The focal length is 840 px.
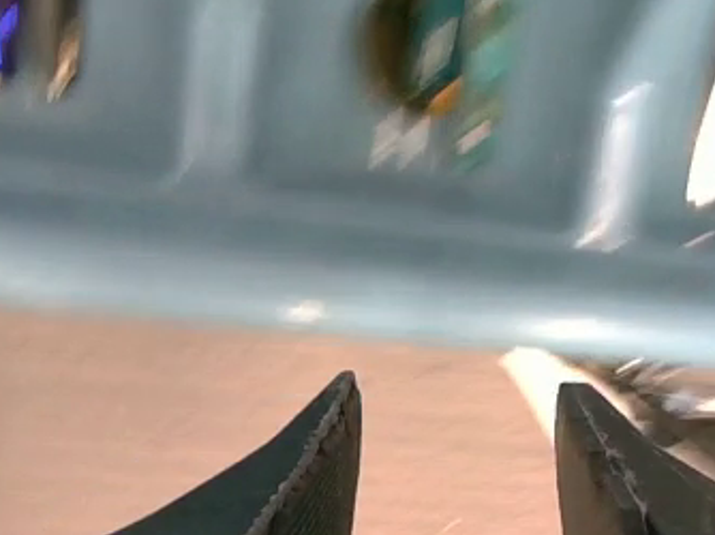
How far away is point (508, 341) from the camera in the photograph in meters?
0.22

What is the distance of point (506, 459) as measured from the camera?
0.33 meters

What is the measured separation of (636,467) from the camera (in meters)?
0.10

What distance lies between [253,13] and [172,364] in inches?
4.91

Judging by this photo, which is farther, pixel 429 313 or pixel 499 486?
pixel 499 486

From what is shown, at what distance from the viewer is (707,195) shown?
0.31m

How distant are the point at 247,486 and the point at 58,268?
127 mm

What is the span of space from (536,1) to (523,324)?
12.0cm

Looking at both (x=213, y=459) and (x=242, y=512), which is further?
(x=213, y=459)

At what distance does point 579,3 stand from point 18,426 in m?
0.25

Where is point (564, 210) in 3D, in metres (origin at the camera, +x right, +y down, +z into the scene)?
(0.066, -0.018, 0.263)

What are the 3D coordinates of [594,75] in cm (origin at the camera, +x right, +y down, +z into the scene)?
(8.2, -6.6, 28.4)

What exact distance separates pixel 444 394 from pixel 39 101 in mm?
170

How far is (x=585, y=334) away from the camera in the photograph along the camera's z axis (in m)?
0.22

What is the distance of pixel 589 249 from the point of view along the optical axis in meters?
0.26

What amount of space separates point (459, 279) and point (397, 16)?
0.10 meters

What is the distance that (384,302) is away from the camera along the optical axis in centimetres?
21.6

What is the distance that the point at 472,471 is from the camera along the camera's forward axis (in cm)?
33.1

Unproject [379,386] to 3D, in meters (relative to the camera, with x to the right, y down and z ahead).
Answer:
(0.009, 0.045, 0.320)

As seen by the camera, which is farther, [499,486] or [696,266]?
[499,486]

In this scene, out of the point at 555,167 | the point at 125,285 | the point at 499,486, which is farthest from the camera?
the point at 499,486

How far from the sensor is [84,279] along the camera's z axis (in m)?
0.21

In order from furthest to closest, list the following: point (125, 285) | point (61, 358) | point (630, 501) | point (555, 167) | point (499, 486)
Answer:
1. point (499, 486)
2. point (61, 358)
3. point (555, 167)
4. point (125, 285)
5. point (630, 501)
